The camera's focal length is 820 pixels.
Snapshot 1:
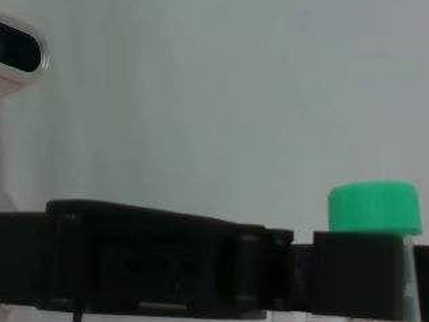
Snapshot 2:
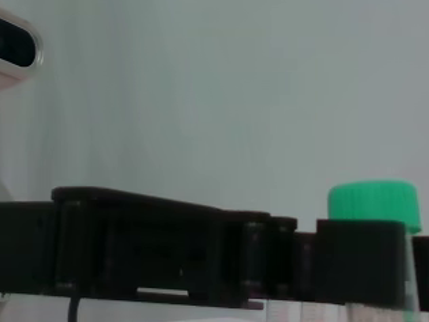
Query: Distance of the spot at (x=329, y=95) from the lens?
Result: About 71 cm.
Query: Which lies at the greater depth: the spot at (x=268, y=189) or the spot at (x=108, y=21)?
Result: My answer is the spot at (x=108, y=21).
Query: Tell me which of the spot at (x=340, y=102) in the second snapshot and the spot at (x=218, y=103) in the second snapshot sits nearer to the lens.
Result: The spot at (x=340, y=102) in the second snapshot, it seems.
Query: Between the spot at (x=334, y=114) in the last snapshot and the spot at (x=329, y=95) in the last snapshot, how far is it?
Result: Best guess: 2 cm.
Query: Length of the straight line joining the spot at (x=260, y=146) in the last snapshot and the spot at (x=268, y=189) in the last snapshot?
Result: It comes to 4 cm.
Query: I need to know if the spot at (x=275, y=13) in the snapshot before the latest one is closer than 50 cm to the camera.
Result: No
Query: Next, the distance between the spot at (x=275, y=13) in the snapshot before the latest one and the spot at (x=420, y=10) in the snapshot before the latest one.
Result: They're about 16 cm apart.
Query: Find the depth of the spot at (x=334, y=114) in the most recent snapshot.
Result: It's roughly 71 cm from the lens.
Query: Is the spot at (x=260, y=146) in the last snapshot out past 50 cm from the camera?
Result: Yes
